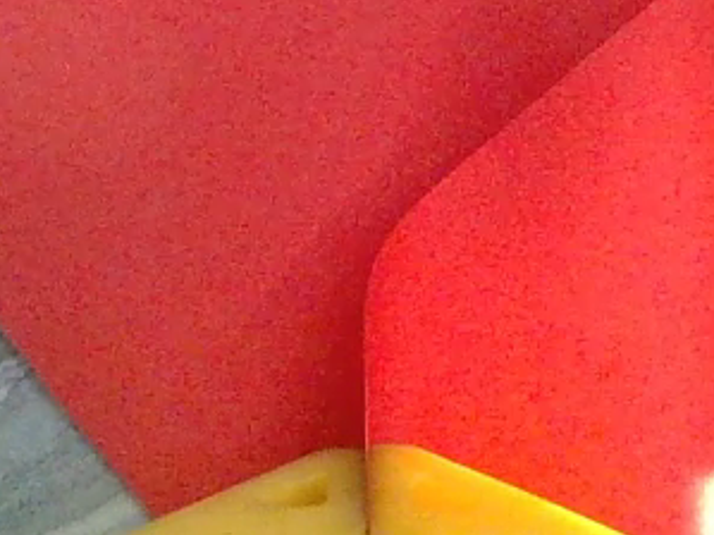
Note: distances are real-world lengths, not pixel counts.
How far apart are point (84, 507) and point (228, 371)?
18 millimetres

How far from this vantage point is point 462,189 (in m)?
0.104

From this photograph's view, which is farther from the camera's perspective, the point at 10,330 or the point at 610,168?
the point at 610,168

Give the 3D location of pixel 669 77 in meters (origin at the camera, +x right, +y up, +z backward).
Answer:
(0.039, 0.024, -0.114)

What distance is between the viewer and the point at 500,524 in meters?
0.076

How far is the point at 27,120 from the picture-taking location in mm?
86

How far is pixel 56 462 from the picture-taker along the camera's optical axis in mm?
88

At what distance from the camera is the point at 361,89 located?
0.100 m

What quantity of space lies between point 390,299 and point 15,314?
0.037m

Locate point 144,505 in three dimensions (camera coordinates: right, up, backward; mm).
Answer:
(-20, -22, -91)

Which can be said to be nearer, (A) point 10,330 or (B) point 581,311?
(A) point 10,330

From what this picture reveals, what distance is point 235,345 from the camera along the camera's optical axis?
9.3 centimetres

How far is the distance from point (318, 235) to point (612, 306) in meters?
0.036

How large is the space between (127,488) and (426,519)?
3.0cm

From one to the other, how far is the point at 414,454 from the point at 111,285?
3.2 centimetres

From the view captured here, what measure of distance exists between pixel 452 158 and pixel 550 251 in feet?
0.050

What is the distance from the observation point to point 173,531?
0.249 ft

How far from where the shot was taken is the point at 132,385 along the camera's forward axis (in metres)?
0.090

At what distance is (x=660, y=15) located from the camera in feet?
0.379

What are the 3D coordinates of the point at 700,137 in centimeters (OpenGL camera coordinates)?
(4.3, 1.6, -11.6)
